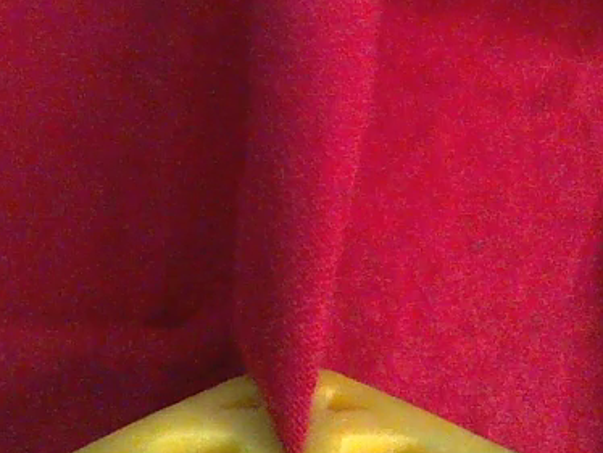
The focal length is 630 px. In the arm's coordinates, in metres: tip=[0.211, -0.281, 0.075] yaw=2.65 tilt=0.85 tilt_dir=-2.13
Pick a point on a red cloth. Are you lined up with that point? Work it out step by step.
Red cloth: pixel (171, 92)
Going straight down, the gripper lands at: (276, 412)
Offset right in the image ~ -0.030 m
Offset up in the image ~ 0.082 m
Image right, in the arm's axes = (cos(yaw), sin(yaw)) = (cos(2.65), sin(2.65)) = (-0.882, 0.472)
Image up, in the arm's axes = (-sin(yaw), cos(yaw)) = (-0.472, -0.882)
Move = offset right * image right + offset up * image up = -0.030 * (-0.882, 0.472) + 0.082 * (-0.472, -0.882) = (-0.012, -0.086) m
New position = tip + move = (0.211, -0.281) + (-0.012, -0.086) = (0.199, -0.367) m
Distance to move = sqrt((-0.012)**2 + (-0.086)**2) = 0.087 m
Lined up (within 0.02 m)? 0.087 >= 0.02, so no
